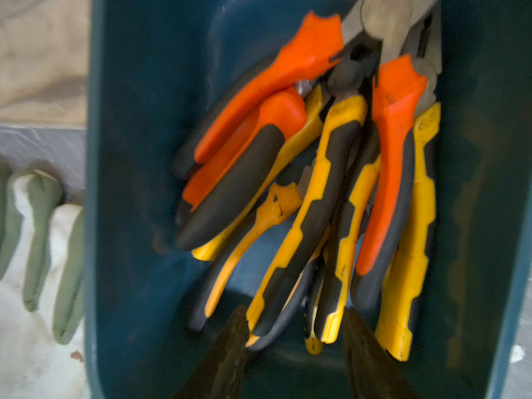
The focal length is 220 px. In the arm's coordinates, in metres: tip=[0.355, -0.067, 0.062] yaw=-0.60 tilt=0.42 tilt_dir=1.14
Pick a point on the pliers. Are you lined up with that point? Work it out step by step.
Pliers: at (319, 194)
Where the gripper would land: (296, 286)
Error right in the picture ≈ 0.012 m
Error up in the picture ≈ 0.050 m
Picture right, in the arm's axes = (cos(yaw), sin(yaw)) = (cos(-0.60), sin(-0.60)) = (0.825, -0.565)
Picture up, in the arm's axes = (-sin(yaw), cos(yaw)) = (0.565, 0.825)
Move = error right × picture right + error up × picture up = 0.012 × (0.825, -0.565) + 0.050 × (0.565, 0.825) = (0.038, 0.034) m
Target = tip + move = (0.355, -0.067) + (0.038, 0.034) = (0.393, -0.033) m
Length of the move = √(0.038² + 0.034²) = 0.051 m
Lined up (within 0.02 m)? 0.051 ≥ 0.02, so no
